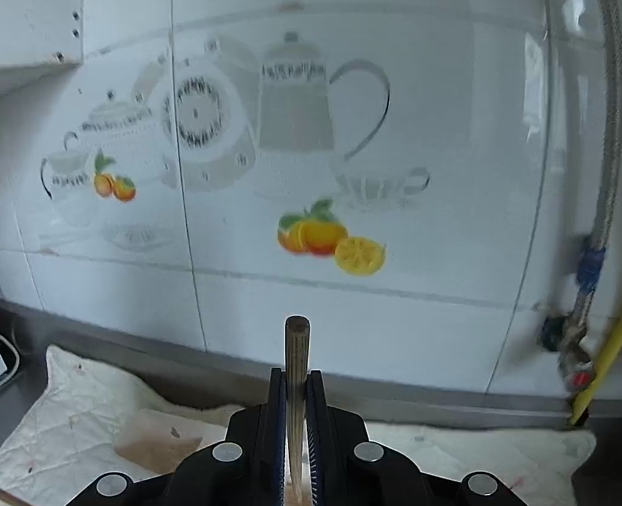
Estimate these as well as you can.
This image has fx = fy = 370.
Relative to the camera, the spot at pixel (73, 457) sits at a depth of 14.2 inches.
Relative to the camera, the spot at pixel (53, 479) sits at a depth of 12.6 inches.
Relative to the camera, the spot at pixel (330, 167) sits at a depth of 12.2 inches.
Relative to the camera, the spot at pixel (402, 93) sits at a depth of 10.7 inches.
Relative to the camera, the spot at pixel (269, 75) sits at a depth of 11.4 inches.
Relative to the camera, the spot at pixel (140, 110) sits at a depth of 12.8 inches.
